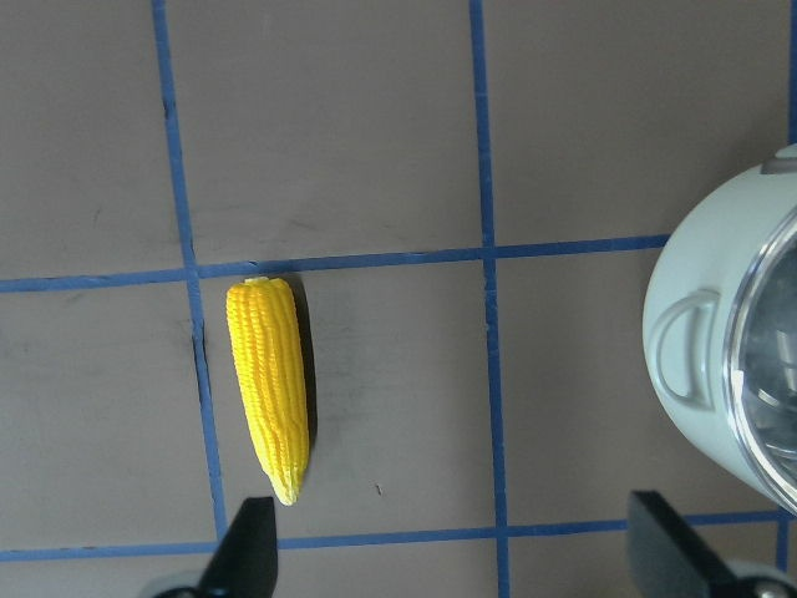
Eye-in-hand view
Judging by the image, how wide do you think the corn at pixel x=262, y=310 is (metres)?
0.048 metres.
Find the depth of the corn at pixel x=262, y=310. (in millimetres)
424 millimetres.
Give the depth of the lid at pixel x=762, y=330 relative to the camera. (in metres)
0.398 metres.
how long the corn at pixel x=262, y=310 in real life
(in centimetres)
18.3 centimetres.
